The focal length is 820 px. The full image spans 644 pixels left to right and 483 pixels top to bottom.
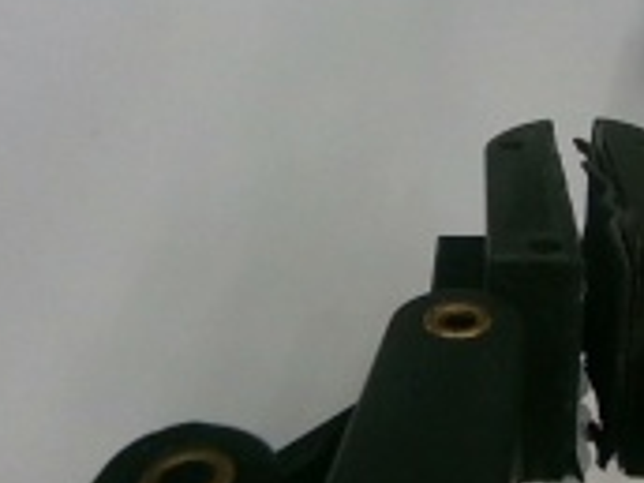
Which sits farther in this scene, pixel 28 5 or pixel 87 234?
pixel 28 5

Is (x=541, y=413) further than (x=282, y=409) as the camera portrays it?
No

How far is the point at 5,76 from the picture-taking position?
0.305 meters

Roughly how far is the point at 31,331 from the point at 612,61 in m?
0.201

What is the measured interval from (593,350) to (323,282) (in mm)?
165

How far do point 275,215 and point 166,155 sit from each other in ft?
0.145

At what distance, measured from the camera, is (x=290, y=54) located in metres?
0.292

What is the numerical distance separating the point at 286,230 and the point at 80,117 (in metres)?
0.085

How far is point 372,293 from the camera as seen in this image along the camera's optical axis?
0.799 feet

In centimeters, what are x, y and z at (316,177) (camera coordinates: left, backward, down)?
(0.1, -26.5, -2.0)

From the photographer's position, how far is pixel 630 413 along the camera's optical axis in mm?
78

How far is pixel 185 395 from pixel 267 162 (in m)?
0.077

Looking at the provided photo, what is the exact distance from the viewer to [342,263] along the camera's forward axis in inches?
9.82

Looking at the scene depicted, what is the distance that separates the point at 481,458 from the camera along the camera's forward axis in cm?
5.6

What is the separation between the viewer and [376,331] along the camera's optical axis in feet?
0.780

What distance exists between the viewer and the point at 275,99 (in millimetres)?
283

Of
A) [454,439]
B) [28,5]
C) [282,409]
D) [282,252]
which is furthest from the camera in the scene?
[28,5]

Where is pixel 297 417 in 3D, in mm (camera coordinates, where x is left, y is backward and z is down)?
(5, -230, 47)

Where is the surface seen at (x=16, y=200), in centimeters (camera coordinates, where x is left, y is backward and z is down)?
(9.3, -27.9, -1.4)

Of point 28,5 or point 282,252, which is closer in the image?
point 282,252

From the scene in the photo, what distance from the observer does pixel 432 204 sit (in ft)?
0.832

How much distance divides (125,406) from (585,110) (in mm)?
166

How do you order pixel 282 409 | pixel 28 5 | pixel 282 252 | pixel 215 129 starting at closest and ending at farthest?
1. pixel 282 409
2. pixel 282 252
3. pixel 215 129
4. pixel 28 5
